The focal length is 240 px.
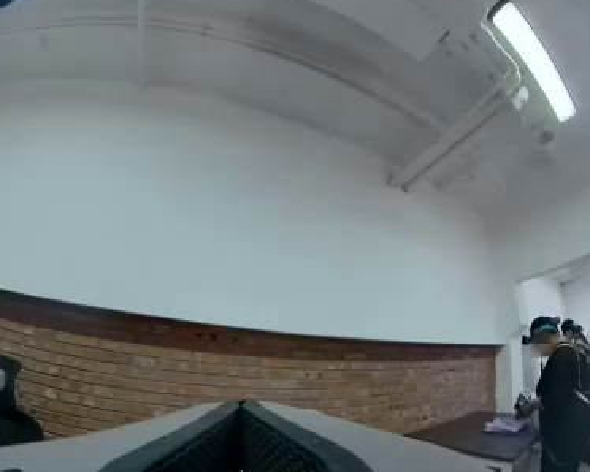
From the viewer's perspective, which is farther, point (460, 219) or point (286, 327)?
point (460, 219)

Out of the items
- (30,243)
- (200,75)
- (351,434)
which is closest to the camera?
(351,434)

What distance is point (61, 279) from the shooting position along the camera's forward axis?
0.79 m

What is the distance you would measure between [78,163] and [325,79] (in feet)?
5.95

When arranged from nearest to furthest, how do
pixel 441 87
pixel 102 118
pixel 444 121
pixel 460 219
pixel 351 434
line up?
pixel 351 434 < pixel 102 118 < pixel 441 87 < pixel 444 121 < pixel 460 219

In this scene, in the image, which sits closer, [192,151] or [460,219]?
[192,151]

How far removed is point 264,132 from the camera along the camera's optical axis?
182.7cm

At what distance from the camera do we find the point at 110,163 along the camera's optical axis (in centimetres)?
116.0

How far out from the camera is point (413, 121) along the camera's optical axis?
7.025 ft

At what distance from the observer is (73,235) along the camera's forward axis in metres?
0.90

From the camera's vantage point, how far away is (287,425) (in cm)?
7.4

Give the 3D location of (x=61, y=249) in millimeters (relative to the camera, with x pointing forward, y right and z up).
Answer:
(844, -1127, -18)

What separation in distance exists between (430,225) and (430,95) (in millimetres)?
1223

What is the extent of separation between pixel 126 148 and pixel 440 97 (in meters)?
2.64

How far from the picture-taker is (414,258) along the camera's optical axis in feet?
6.46

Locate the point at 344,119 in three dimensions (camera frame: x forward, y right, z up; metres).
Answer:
(2.114, 0.458, 1.034)

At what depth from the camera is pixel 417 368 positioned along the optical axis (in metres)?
1.69

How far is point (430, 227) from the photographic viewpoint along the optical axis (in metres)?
2.32

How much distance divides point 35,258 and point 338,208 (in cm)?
188.9

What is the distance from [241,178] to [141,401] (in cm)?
140.8

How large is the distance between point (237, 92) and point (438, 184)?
243.9 cm

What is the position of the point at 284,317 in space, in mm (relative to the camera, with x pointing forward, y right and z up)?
(1225, -47, -431)

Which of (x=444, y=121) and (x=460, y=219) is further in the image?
(x=460, y=219)
